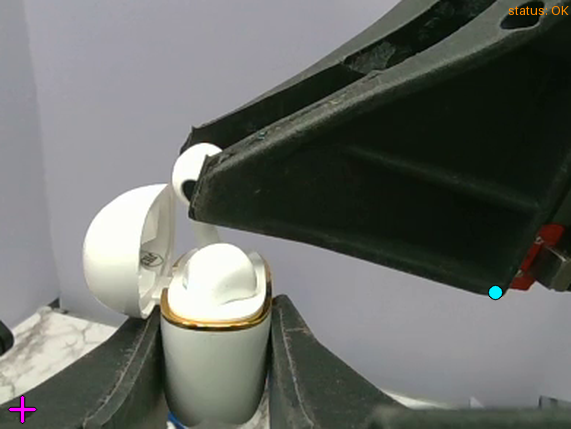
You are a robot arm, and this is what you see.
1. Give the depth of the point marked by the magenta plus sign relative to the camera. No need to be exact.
74 mm
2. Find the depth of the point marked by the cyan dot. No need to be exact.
146 mm
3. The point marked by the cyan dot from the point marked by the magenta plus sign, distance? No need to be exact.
114 mm
